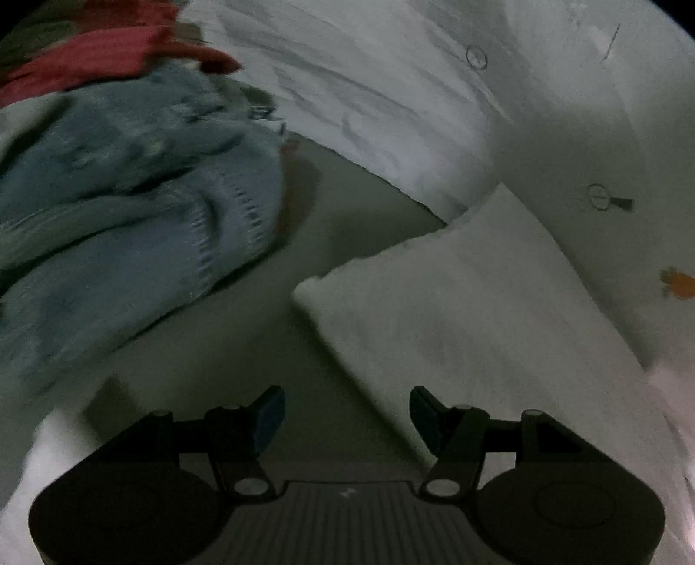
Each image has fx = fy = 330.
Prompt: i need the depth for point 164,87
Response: roughly 147mm

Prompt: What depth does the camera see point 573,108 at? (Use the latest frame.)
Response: roughly 168mm

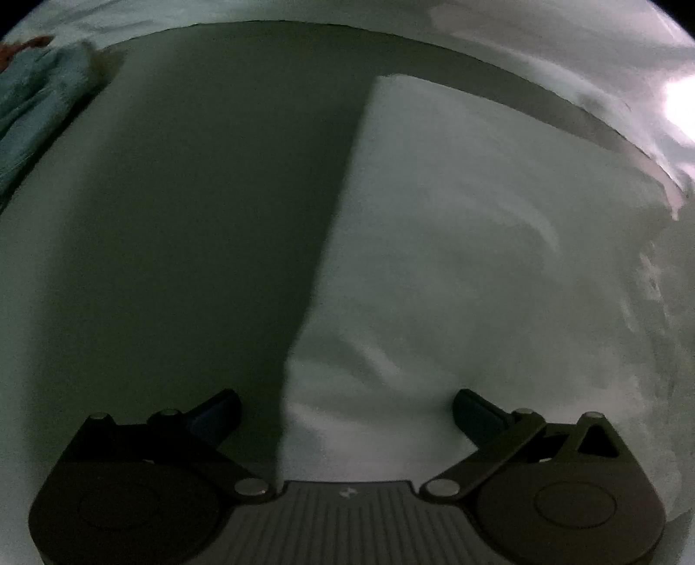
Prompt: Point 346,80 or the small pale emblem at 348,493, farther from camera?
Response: point 346,80

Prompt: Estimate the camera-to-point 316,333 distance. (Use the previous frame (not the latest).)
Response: roughly 193mm

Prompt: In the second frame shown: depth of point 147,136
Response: roughly 215mm

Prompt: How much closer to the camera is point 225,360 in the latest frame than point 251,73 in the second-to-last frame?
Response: 159mm

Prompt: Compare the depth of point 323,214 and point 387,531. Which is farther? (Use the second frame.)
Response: point 323,214

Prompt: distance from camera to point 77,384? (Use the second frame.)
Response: roughly 146mm

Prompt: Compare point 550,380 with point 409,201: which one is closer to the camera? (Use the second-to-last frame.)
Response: point 550,380

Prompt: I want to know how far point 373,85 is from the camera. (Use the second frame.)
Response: roughly 263mm

